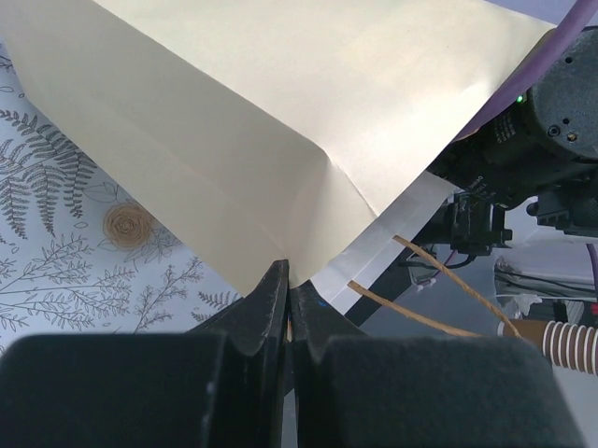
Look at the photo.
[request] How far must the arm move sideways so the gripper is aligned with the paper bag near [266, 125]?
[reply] Left by 0.7 centimeters.
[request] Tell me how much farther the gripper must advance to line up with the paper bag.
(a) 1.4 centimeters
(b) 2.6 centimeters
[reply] (b)
